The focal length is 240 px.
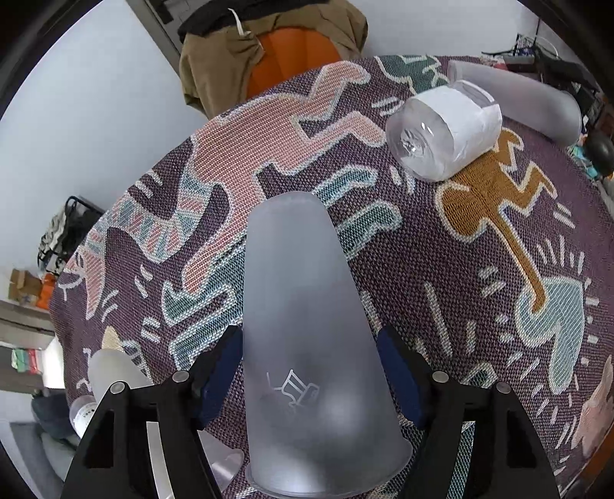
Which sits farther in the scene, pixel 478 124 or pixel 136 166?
pixel 136 166

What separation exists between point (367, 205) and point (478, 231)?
0.306ft

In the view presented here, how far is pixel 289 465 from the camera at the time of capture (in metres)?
0.065

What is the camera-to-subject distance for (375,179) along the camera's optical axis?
7.02 inches

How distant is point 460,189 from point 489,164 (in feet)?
0.180

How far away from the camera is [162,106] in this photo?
3.021 feet

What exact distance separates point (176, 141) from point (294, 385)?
1618mm

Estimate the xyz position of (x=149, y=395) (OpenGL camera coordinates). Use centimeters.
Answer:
(-6.0, -4.8, -6.3)

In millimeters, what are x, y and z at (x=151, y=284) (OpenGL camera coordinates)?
(-156, -17, -195)

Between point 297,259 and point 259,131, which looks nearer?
point 297,259

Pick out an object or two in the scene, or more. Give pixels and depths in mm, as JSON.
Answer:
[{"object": "frosted cup", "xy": [302, 330], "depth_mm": 95}]

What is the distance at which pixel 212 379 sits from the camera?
0.076 meters

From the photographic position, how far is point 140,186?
186 mm

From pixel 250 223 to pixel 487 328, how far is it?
0.579 feet

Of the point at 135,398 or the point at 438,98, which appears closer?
the point at 135,398

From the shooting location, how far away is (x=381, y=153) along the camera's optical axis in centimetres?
18.5

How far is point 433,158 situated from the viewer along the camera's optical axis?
5.47 inches

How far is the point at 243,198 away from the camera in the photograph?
198 millimetres
